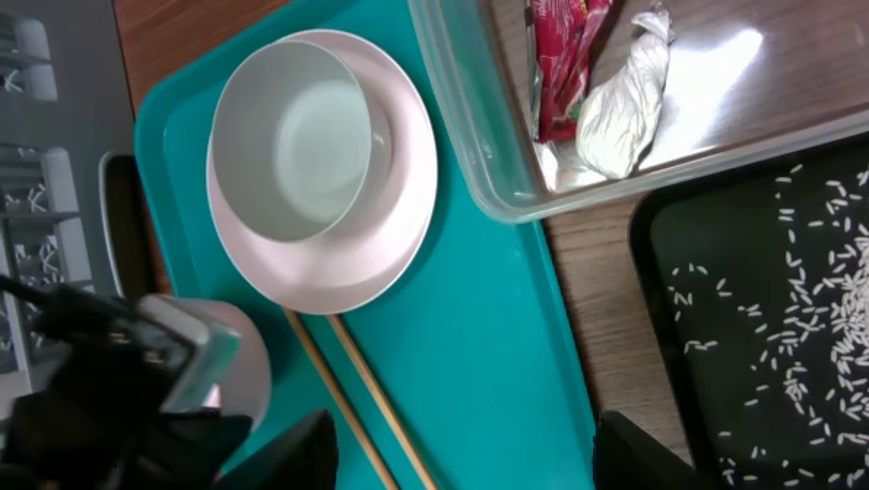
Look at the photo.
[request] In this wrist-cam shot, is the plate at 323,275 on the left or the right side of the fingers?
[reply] left
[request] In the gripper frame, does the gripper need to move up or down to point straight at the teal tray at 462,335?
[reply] down
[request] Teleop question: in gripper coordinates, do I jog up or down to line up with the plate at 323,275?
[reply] down
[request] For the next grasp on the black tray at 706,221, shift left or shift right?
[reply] right
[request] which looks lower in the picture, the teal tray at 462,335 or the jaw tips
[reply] the jaw tips
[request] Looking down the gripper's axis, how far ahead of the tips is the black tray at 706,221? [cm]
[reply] about 16.6 centimeters
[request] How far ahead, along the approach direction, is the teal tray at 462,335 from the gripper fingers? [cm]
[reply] about 18.8 centimeters
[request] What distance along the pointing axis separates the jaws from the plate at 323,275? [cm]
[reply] about 22.8 centimeters
